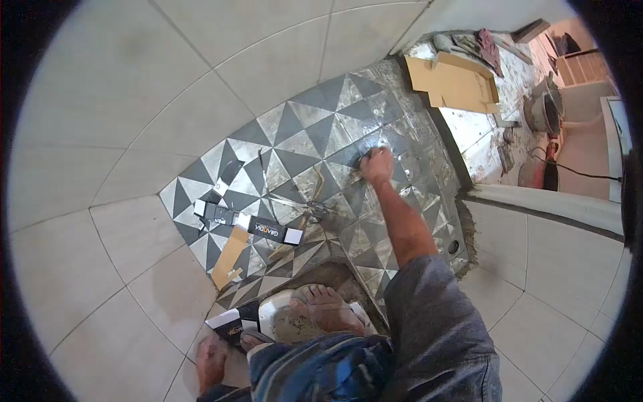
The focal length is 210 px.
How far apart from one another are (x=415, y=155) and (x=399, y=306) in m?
0.64

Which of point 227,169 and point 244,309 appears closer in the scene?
point 244,309

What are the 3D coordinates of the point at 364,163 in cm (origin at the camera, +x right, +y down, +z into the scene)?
(12.2, -11.3, 59.9)

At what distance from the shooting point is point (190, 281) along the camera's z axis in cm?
57.9

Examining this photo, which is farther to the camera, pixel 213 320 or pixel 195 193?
pixel 195 193

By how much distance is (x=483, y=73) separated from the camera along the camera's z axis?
0.61 meters

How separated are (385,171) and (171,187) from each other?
764mm

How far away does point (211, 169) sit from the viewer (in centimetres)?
65.1

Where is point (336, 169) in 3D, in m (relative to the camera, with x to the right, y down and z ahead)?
(0.044, -0.113, 0.711)

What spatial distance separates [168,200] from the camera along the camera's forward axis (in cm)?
64.3

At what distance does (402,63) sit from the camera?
0.67 m

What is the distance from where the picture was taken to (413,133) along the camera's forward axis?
0.72 meters

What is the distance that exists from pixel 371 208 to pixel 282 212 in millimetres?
319

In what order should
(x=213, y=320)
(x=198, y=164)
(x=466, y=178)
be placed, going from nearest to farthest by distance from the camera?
(x=213, y=320) < (x=198, y=164) < (x=466, y=178)

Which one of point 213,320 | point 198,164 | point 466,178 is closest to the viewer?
point 213,320

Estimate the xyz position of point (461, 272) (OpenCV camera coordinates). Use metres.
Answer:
(0.674, 0.346, 0.799)

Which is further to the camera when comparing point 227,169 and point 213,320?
point 227,169

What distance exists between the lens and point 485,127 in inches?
26.28

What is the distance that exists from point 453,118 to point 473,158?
0.19 meters

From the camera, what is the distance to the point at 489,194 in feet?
2.22

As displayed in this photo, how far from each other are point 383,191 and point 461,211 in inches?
22.41

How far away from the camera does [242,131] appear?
0.65 metres

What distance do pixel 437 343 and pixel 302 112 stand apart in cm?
70.9
